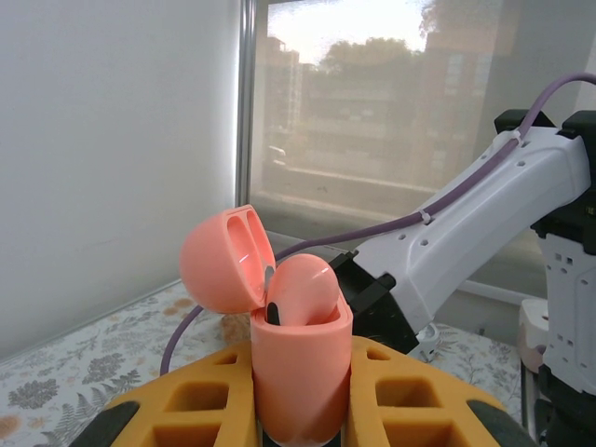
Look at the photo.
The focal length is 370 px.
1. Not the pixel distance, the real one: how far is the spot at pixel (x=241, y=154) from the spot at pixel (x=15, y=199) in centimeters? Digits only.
53.0
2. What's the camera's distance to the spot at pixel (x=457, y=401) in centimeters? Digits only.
6.3
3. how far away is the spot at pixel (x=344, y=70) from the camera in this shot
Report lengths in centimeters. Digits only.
86.8
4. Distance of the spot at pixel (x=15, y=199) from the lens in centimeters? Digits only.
59.2
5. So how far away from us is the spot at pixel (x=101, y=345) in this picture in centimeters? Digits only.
62.7
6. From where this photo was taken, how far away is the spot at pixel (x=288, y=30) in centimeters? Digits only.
90.5
